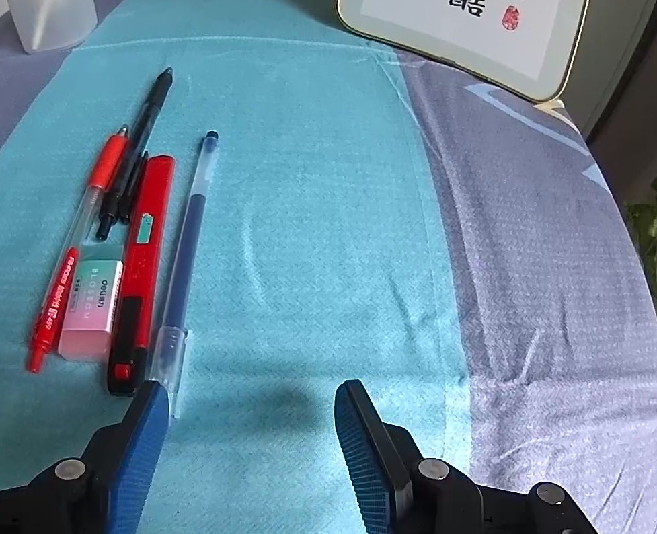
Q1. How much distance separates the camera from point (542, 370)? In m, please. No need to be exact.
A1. 0.16

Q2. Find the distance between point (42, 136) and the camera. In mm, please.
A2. 193

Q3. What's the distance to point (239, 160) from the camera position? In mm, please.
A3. 199

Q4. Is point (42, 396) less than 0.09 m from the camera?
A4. no

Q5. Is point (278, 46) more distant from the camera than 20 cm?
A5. yes

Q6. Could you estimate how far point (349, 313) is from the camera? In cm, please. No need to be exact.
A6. 16

